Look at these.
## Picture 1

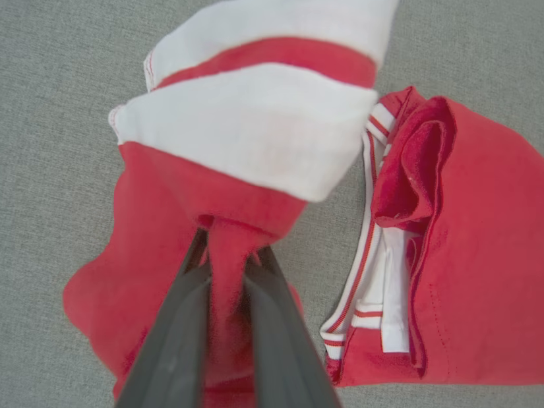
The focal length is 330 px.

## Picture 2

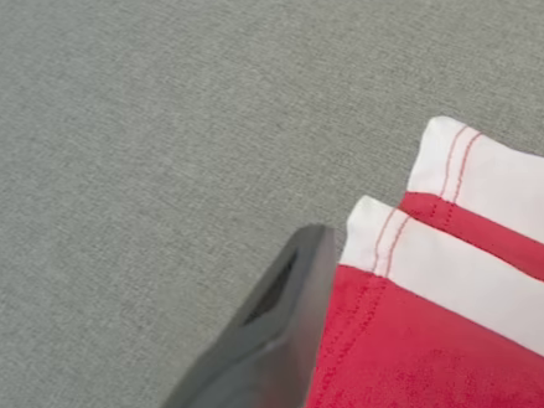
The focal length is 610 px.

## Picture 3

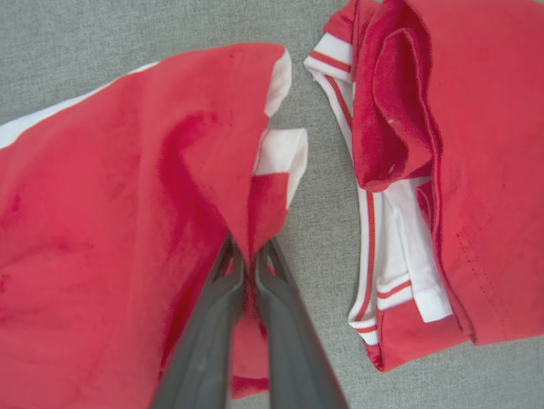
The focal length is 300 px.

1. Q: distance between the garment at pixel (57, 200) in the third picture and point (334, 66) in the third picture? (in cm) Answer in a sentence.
The garment at pixel (57, 200) in the third picture and point (334, 66) in the third picture are 15.5 centimetres apart.
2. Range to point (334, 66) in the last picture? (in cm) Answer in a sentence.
From where the picture was taken, point (334, 66) in the last picture is about 14.9 centimetres away.
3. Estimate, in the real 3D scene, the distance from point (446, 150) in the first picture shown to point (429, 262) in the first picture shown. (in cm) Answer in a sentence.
The real-world distance between point (446, 150) in the first picture shown and point (429, 262) in the first picture shown is approximately 6.5 centimetres.
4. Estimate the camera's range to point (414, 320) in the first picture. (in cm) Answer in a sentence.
The distance from the camera to point (414, 320) in the first picture is 19.9 centimetres.
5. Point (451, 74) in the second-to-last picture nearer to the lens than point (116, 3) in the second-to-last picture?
Yes.
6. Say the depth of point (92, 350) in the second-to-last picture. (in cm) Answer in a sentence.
Point (92, 350) in the second-to-last picture has a depth from the camera of 27.2 centimetres.
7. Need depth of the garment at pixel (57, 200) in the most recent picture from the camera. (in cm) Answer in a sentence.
The garment at pixel (57, 200) in the most recent picture has a depth from the camera of 14.3 centimetres.
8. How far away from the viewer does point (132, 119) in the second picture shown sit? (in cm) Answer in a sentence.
The distance between the lens and point (132, 119) in the second picture shown is 31.3 centimetres.
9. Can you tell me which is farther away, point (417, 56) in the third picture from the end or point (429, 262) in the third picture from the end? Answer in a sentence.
Of point (417, 56) in the third picture from the end and point (429, 262) in the third picture from the end, the camera is farther from point (417, 56) in the third picture from the end.
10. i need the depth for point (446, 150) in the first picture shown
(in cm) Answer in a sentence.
Measured from the camera, point (446, 150) in the first picture shown is 18.8 centimetres away.
